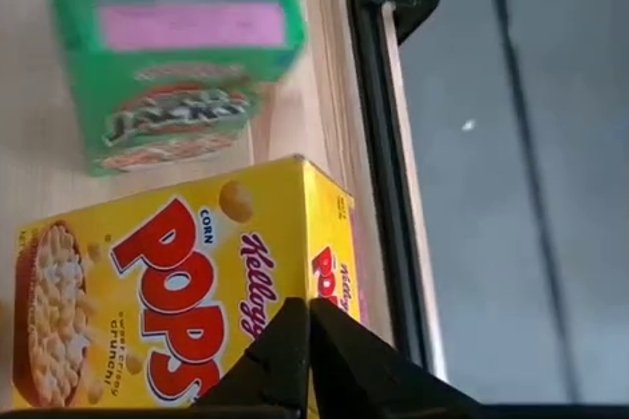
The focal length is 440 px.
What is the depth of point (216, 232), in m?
0.123
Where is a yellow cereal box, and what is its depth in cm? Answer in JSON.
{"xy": [159, 273], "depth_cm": 13.2}
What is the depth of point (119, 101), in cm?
15.1
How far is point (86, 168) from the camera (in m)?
0.224
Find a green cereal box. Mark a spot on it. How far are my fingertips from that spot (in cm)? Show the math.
Where the fingertips would meet: at (314, 313), depth ≈ 10.9 cm
Green cereal box: at (171, 59), depth ≈ 13.4 cm
Forward = object depth − fingertip depth = 13.4 − 10.9 = 2.5 cm
Right of the fingertips ≈ -4.2 cm
Down from the fingertips ≈ -7.4 cm
Straight-line distance = √(forward² + right² + down²) = √(2.5² + (-4.2)² + (-7.4)²) = 8.9 cm
